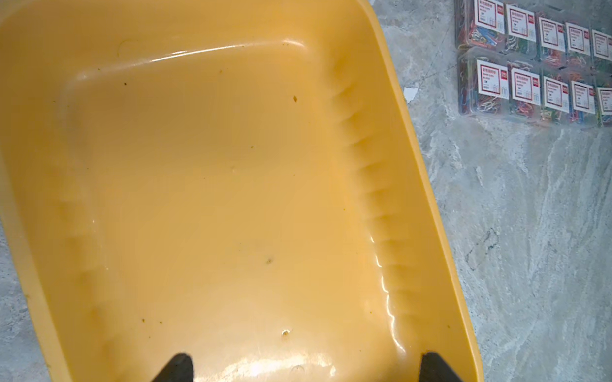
How far back from the surface at 391,101 is the surface at 345,167 along the optical axis in cm? Return JSON.

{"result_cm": 4.8}

How far from the camera would you say the surface at 207,179 is in cm? Return JSON.

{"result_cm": 25.9}

The surface at 158,289: more than 50 centimetres from the lens or not? Return JSON.

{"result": false}

